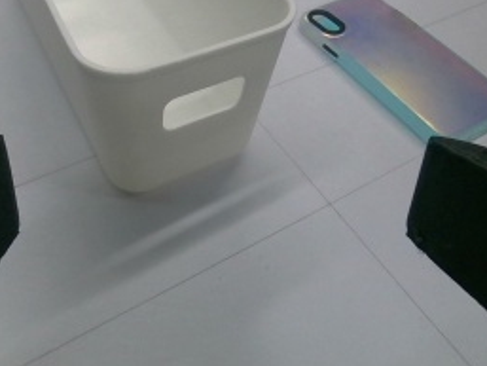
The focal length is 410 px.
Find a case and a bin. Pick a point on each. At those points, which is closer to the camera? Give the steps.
Case: at (410, 63), depth ≈ 29.0 cm
Bin: at (163, 63), depth ≈ 15.1 cm
Depths: 15.1 < 29.0
Answer: bin
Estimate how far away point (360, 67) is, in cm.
28.3
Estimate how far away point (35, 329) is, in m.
0.188
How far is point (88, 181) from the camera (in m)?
0.235
